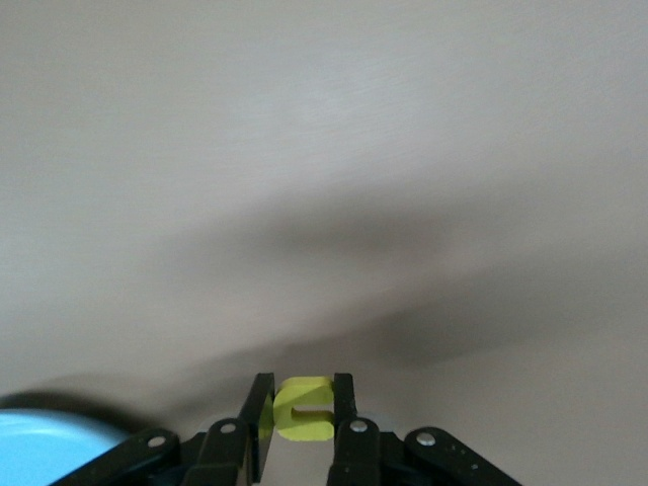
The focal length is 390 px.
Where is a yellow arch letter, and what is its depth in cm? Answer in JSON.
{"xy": [305, 415], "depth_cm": 14.4}
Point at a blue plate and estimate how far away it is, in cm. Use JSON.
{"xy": [46, 446], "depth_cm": 20.0}
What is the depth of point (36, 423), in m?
0.20
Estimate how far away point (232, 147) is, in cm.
17.8
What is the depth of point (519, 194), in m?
0.18
